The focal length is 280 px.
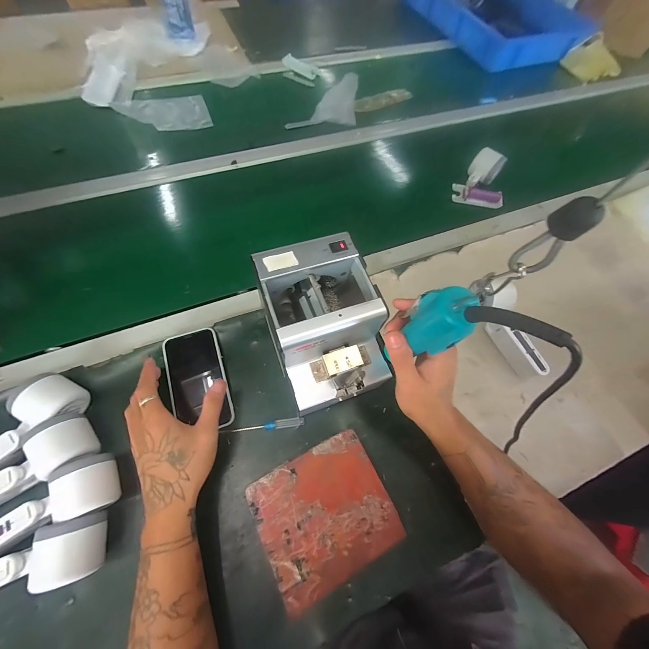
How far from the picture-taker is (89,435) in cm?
33.9

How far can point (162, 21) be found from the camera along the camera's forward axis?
0.79 meters

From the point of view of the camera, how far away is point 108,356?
1.303 feet

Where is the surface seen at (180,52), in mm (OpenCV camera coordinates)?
(-396, -750, 765)

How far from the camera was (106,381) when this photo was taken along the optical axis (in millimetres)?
386

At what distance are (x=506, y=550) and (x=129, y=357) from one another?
0.54 meters

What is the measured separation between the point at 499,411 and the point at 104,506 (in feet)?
1.70

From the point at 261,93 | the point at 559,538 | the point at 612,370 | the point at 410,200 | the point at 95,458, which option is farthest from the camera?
the point at 261,93

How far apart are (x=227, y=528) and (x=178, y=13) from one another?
117.2 centimetres

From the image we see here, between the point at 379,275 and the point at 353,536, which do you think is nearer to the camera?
the point at 353,536

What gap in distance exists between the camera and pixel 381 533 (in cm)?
31.0

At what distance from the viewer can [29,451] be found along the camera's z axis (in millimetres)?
307

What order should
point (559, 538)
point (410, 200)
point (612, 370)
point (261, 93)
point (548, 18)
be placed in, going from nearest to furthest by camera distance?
point (559, 538)
point (612, 370)
point (410, 200)
point (261, 93)
point (548, 18)

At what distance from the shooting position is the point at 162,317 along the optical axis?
1.441ft

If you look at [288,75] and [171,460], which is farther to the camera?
[288,75]

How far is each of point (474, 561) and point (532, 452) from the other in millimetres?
231

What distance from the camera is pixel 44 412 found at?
13.19 inches

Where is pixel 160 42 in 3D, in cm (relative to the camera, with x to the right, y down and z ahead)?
(-44.9, -77.4, 76.3)

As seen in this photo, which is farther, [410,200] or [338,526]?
[410,200]

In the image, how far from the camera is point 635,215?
59.9 centimetres

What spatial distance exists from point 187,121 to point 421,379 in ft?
2.52

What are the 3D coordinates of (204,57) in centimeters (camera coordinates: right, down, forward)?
(-33.4, -74.0, 77.2)

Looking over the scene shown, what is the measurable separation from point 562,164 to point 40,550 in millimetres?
1772
